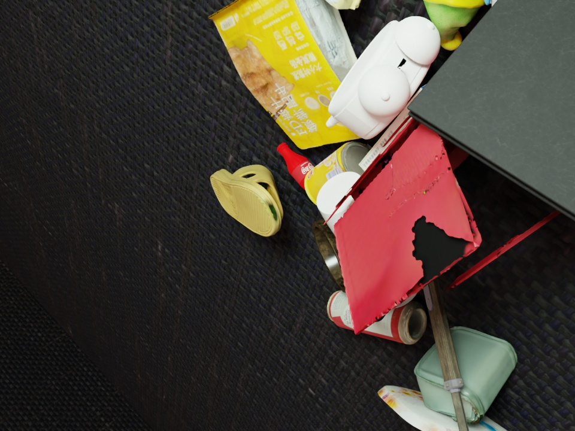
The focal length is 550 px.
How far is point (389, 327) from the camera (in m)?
0.856
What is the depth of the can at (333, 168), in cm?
78.3
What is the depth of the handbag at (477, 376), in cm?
77.5
